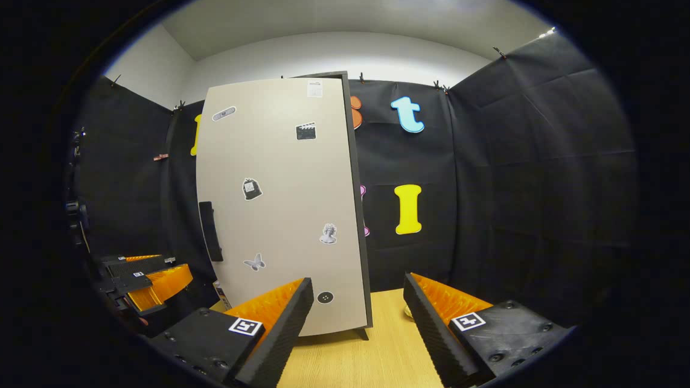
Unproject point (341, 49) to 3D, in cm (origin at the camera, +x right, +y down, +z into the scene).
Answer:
(-3.5, -118.7, 102.4)

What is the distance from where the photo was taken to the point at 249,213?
1.075 ft

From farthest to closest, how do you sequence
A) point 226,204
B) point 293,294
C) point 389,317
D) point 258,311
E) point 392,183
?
point 392,183, point 389,317, point 226,204, point 293,294, point 258,311

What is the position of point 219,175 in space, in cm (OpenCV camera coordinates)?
(-24.3, -3.8, 31.3)

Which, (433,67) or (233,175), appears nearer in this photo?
(233,175)

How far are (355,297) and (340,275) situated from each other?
0.081 meters

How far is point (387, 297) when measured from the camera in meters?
0.726

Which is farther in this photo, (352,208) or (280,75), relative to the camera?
(280,75)

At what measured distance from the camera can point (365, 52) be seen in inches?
39.75

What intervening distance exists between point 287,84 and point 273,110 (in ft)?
0.276

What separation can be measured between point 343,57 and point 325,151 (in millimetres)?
1187

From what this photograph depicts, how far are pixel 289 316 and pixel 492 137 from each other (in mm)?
945

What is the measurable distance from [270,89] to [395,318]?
0.885m

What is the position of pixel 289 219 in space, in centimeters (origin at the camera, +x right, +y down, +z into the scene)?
(-10.4, 5.5, 34.5)

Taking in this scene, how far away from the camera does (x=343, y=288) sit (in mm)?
369

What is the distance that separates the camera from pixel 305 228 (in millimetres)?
352

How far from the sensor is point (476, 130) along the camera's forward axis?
72.5 centimetres

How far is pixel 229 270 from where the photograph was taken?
30.0cm

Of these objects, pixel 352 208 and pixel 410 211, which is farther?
pixel 410 211

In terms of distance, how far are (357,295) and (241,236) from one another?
287 millimetres

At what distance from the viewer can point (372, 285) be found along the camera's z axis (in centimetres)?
91.6

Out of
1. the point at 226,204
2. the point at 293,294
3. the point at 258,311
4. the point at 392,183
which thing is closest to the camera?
the point at 258,311

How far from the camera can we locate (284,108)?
0.342 m
